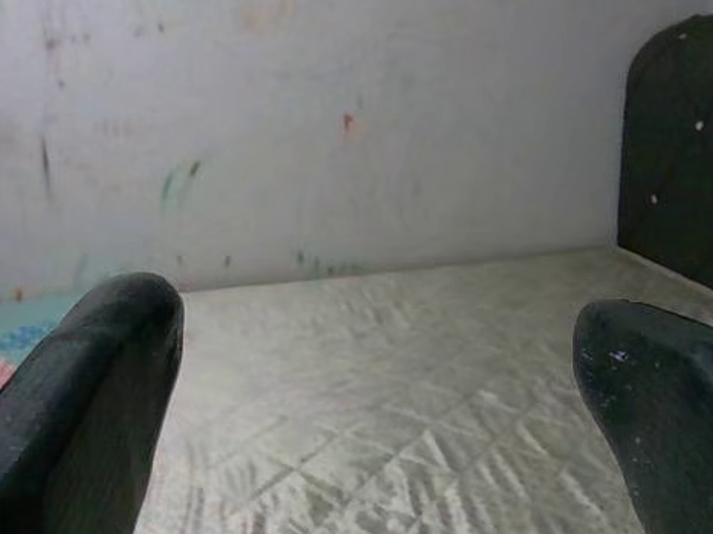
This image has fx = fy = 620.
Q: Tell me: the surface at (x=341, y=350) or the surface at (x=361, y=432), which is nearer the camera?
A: surface at (x=361, y=432)
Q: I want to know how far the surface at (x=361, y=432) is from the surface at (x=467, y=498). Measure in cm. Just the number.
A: 19.3
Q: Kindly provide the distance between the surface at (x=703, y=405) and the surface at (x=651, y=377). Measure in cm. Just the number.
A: 1.1
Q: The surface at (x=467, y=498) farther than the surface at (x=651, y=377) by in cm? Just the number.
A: 64.6
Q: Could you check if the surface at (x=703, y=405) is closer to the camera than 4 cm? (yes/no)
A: No.
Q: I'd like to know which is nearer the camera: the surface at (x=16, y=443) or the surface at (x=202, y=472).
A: surface at (x=16, y=443)
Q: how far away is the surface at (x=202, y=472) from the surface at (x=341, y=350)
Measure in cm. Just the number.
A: 38.1
